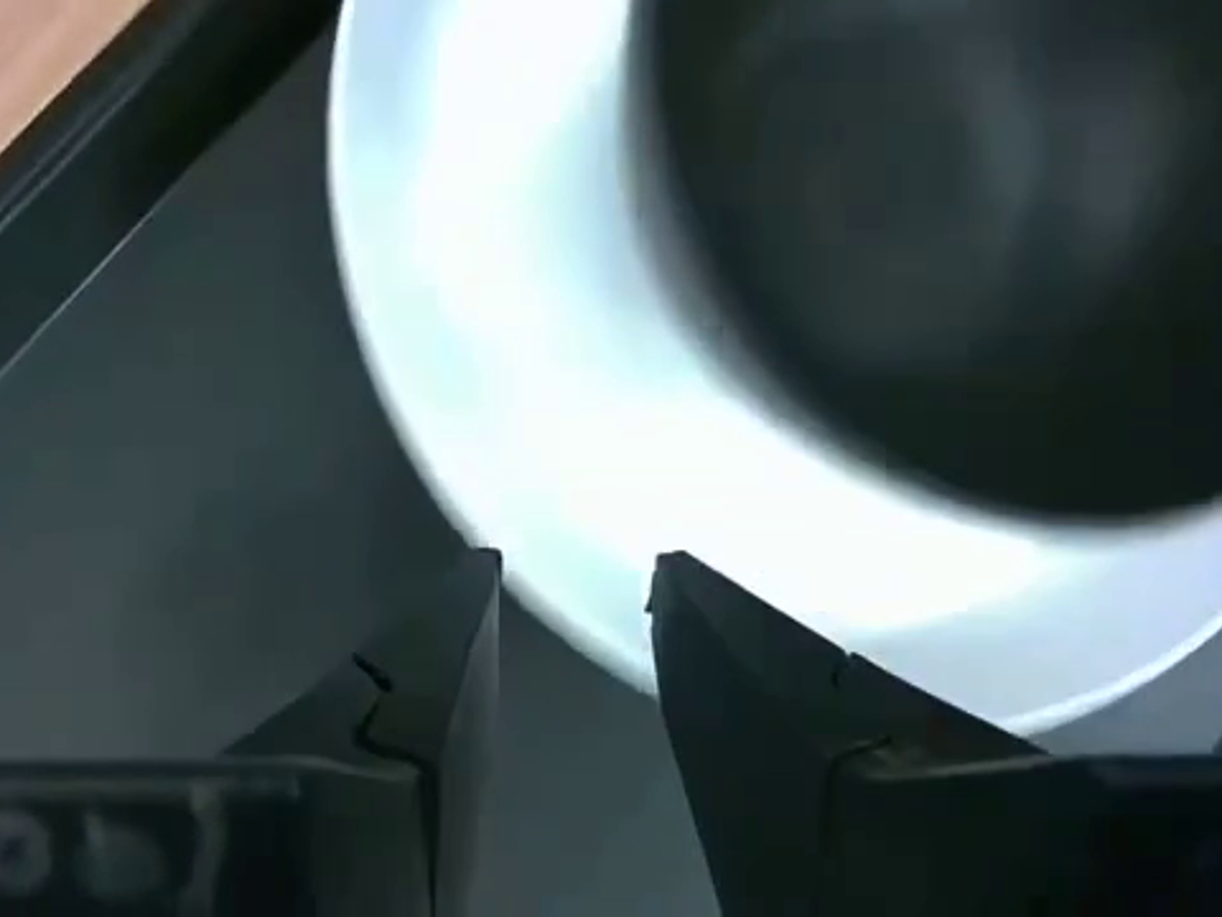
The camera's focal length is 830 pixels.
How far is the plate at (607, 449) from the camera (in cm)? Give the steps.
Physical span ≈ 22.2 cm
Opposite edges: (330, 149), (1151, 679)
Span in pixels = √((1151 - 330)² + (679 - 149)²) = 977 px
Depth = focal length · physical span / span in pixels = 830 · 22.2 / 977 = 18.9 cm
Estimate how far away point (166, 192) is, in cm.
20.1
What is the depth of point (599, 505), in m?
0.200
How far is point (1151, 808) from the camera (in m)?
0.036
